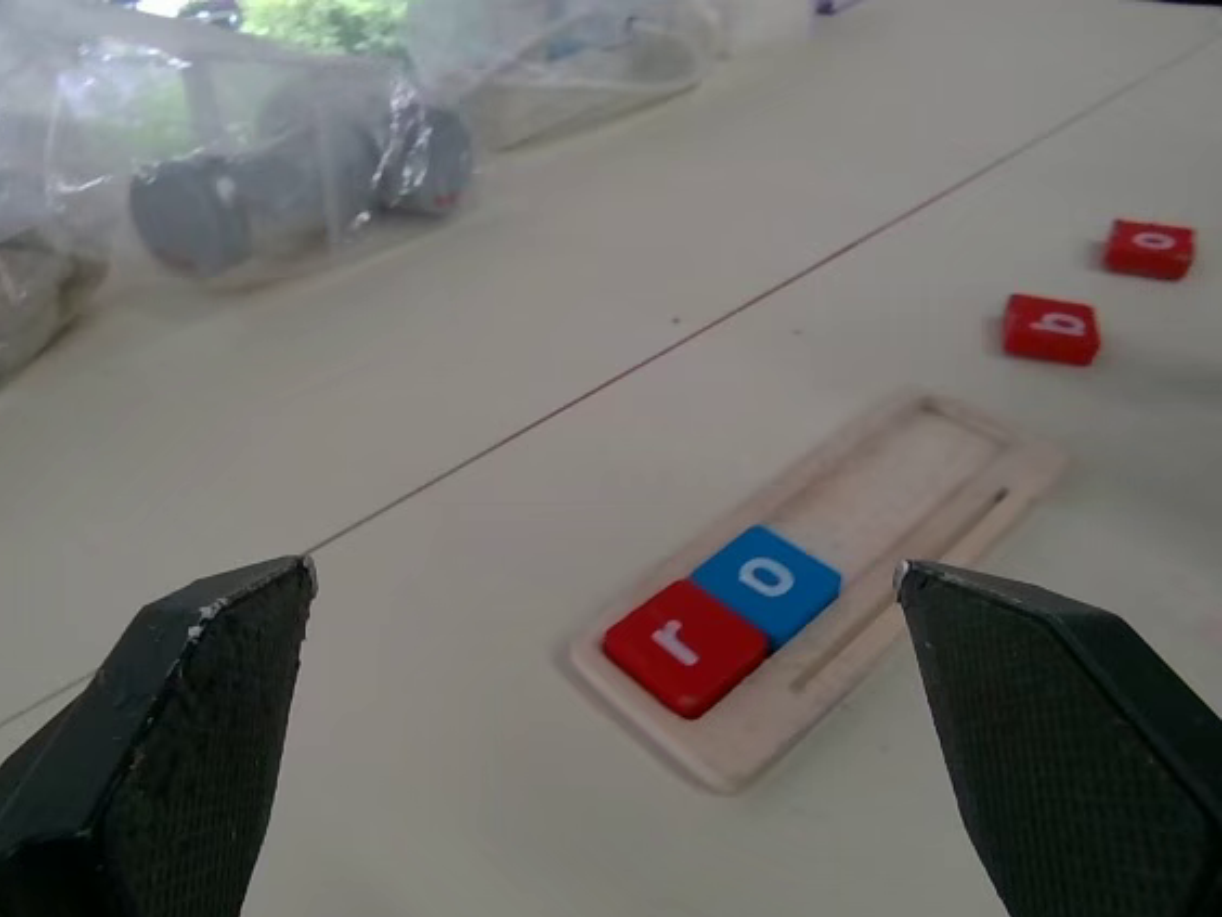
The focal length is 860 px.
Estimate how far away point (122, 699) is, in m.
0.065
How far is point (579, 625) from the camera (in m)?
0.221
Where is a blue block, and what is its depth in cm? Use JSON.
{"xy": [761, 575], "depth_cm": 22.6}
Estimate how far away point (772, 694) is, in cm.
20.4
